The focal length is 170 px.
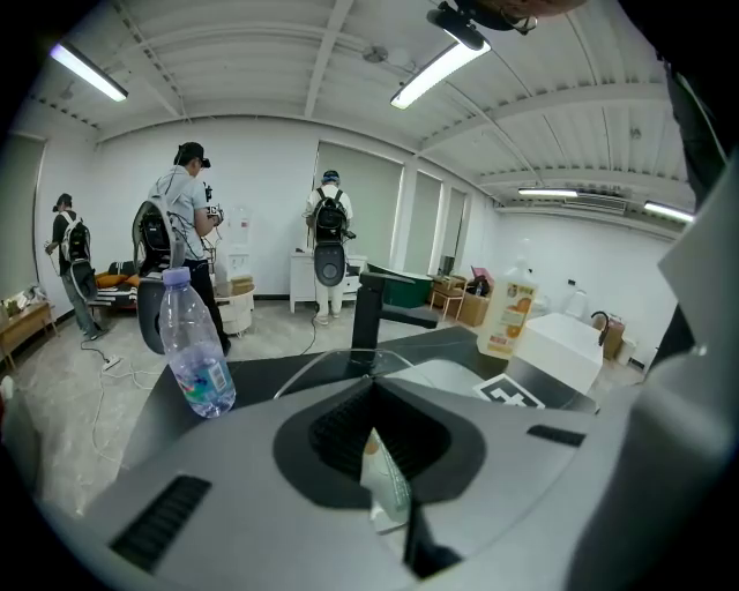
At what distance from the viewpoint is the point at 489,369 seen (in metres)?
0.36

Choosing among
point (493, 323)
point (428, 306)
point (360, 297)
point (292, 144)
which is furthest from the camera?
point (428, 306)

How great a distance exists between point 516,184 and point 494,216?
59.28 inches

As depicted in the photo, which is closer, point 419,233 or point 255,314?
point 255,314

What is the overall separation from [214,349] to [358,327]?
0.766 ft

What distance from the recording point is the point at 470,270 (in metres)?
4.06

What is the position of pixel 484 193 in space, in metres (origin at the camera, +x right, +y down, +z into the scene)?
(2.853, -2.558, 3.612)

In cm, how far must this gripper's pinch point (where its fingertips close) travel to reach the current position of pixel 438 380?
29.2

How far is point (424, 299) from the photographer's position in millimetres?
2998

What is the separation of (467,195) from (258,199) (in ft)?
13.85

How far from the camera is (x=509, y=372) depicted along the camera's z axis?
1.137 ft

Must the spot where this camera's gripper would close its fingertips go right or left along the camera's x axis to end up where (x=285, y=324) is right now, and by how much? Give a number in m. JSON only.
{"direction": "left", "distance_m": 1.001}

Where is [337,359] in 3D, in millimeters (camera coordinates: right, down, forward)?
(-71, 137, 341)

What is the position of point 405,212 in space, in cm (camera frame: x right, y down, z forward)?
(61.4, -147.8, 298.0)

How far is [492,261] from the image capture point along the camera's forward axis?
432.2cm

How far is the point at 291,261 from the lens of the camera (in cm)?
197.5

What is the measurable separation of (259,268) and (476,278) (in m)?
3.44

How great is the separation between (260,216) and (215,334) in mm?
2536

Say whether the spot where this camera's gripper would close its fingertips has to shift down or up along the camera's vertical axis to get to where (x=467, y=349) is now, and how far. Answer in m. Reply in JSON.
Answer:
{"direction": "down", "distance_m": 0.104}

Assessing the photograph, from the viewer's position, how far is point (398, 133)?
225.6cm

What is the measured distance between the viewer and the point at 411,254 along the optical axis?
10.957 feet

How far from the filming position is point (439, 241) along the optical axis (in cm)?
345.7

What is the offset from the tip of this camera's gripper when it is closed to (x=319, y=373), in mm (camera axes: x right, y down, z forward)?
(-106, 95, 187)

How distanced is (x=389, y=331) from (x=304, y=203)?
2149mm

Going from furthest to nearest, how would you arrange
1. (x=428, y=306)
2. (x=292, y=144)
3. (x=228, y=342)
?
(x=428, y=306)
(x=292, y=144)
(x=228, y=342)

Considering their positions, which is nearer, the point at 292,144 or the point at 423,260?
the point at 292,144

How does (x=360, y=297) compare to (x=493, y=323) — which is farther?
(x=493, y=323)
